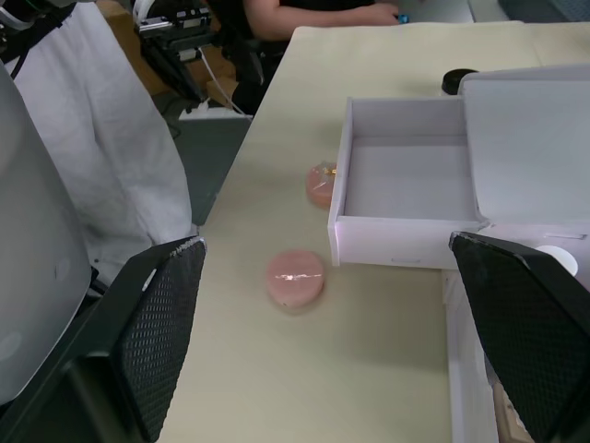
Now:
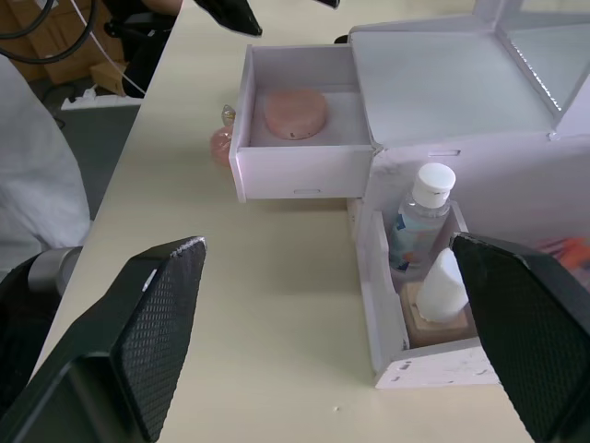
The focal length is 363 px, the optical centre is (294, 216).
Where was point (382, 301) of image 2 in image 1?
[470, 386]
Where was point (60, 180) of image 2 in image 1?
[170, 187]
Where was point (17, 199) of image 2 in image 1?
[135, 202]
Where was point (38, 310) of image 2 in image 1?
hidden
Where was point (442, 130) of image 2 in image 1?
[565, 211]
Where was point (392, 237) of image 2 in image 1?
hidden
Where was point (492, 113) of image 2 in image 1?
out of view
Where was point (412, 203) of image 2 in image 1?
hidden
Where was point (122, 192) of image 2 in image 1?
[221, 221]
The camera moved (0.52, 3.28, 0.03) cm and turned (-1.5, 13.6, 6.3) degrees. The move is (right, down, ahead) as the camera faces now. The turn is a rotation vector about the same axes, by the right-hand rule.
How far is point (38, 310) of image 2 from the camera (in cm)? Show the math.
Match in image 1: hidden, so can't triangulate
Depth ≈ 39.2 cm
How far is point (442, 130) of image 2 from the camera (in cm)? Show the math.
Match in image 1: (565, 211)
Lens distortion: too large to triangulate
Depth ≈ 23.4 cm
